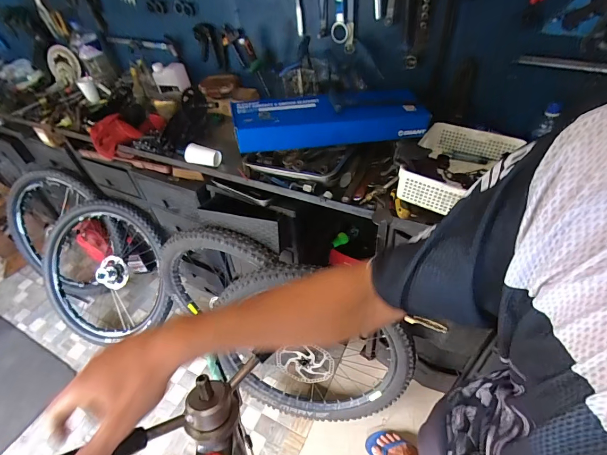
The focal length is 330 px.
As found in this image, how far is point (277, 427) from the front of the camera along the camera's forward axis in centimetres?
129.2

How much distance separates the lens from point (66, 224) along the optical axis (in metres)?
1.50

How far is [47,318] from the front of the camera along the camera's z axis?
1726mm

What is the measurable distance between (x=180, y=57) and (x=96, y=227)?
1049 millimetres

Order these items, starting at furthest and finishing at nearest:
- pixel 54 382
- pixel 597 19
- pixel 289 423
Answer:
pixel 54 382 > pixel 289 423 > pixel 597 19

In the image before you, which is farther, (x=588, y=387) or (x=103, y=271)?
(x=103, y=271)

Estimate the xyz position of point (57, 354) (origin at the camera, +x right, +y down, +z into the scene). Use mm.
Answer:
(-1154, 595, 1550)

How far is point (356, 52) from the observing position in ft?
3.32

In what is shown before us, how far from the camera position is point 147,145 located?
1.12 meters

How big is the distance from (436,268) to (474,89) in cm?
79.6

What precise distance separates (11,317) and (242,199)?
61.48 inches

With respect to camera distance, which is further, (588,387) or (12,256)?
(12,256)

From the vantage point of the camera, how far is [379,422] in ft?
4.06

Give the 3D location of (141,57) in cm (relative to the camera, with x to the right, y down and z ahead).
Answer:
(-66.0, -69.3, 134.7)

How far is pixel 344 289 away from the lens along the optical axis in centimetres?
36.1

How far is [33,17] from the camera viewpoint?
1501 millimetres

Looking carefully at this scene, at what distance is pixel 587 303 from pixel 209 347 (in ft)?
0.99

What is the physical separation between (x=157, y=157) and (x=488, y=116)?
3.367 feet

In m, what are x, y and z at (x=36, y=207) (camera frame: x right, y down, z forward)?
(-1.809, -0.135, 2.241)

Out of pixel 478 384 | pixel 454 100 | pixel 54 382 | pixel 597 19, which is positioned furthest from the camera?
pixel 54 382

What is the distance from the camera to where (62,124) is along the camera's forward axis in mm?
1316

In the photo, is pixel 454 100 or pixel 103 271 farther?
pixel 103 271

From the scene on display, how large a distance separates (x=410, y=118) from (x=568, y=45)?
0.36 m
